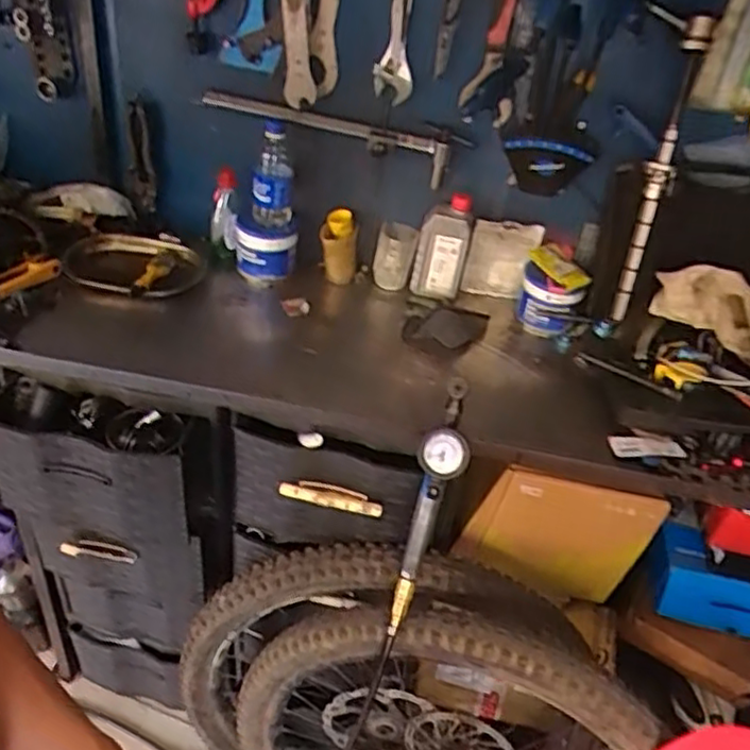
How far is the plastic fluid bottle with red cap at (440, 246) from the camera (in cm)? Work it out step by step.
Endpoints: (454, 193), (431, 299)
Actual size ≈ 18.1 cm
Apparent size = sqrt((454 - 431)^2 + (299 - 193)^2) = 108 px
Focal length ≈ 700 px
Distance from the camera = focal length * actual size / apparent size = 700 * 18.1 / 108 = 117.3 cm
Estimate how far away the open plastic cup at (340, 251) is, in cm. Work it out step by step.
Endpoints: (338, 207), (338, 285)
Actual size ≈ 13.1 cm
Apparent size = 285 - 207 = 78 px
Distance from the camera = focal length * actual size / apparent size = 700 * 13.1 / 78 = 117.6 cm
